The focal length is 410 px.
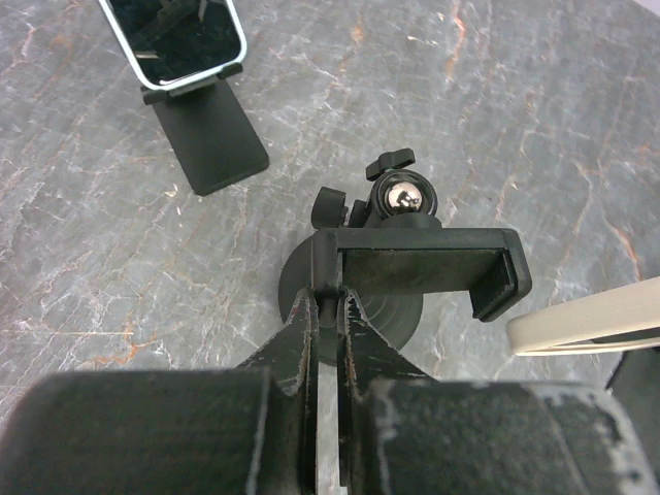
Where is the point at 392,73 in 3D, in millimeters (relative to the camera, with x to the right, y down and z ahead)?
(56, -173, 397)

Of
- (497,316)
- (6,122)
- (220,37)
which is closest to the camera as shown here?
(497,316)

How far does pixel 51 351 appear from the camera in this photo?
29.1cm

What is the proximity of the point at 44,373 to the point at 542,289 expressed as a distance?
1.278 feet

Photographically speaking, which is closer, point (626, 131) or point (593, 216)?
point (593, 216)

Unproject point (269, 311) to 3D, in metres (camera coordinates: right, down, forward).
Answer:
(-0.051, 0.049, 0.313)

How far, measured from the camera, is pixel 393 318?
30.4cm

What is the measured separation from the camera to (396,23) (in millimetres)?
419

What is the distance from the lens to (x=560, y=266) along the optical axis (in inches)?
13.63

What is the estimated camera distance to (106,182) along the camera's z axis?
0.336 meters

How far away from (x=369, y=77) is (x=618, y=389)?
34.5cm

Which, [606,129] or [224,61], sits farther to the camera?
[606,129]

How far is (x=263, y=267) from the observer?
32.4 cm

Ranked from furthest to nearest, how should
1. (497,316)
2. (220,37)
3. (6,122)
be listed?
(6,122) → (220,37) → (497,316)

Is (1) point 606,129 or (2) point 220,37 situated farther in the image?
(1) point 606,129

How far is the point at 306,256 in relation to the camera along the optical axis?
0.321m

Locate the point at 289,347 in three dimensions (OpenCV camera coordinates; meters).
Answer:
(-0.011, 0.022, 0.093)

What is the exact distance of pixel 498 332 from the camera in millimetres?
323

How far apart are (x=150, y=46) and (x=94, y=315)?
0.195m

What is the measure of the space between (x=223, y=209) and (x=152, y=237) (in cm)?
6.0

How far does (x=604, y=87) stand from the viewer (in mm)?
416

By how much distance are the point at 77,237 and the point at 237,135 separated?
154 millimetres

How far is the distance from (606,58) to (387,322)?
38.4 centimetres
